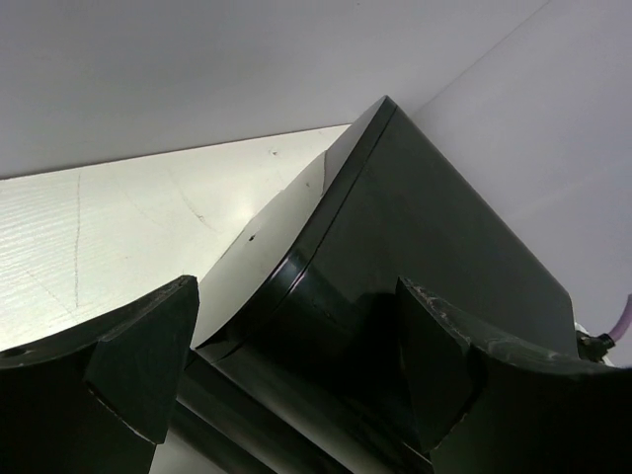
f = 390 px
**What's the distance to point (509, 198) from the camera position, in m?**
0.651

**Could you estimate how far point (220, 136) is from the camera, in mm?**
372

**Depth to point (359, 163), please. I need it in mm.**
178

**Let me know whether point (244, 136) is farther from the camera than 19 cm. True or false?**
True

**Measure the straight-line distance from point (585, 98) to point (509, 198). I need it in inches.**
7.0

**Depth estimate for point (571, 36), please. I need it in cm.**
53.3

